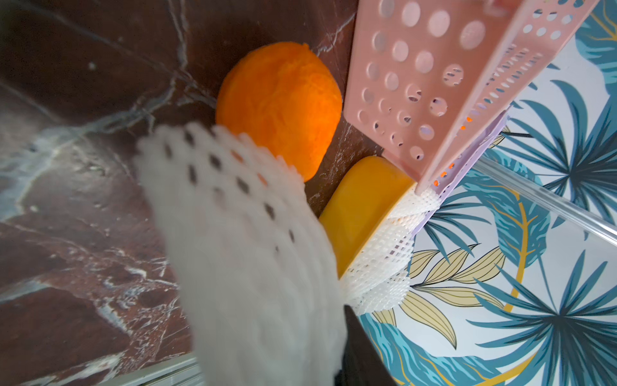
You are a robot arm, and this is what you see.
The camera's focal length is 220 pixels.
Is the pointing axis of your fingers within 40 millimeters of the pink basket at 433,82? Reply YES or NO.
NO.

Compute the lateral displacement of the orange from the center of the fingertips. Answer in a sentence.
Taken left-right from the claw, the orange is located 10 millimeters left.

In the left-right direction, how far is the yellow bowl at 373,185 from the fingers? Answer in a sentence.
For the fingers to line up with the yellow bowl, the hand should shift 67 millimeters right.

Distance from the jaw tips to the yellow bowl along the approach axis? Answer in a sentence.
To be level with the yellow bowl, the gripper must still advance 137 millimeters.

how much further does the gripper need to advance to be level with the pink basket at 433,82
Answer in a sentence.
Moving straight along its axis, the tool tip reaches the level of the pink basket at 433,82 after 55 millimeters.

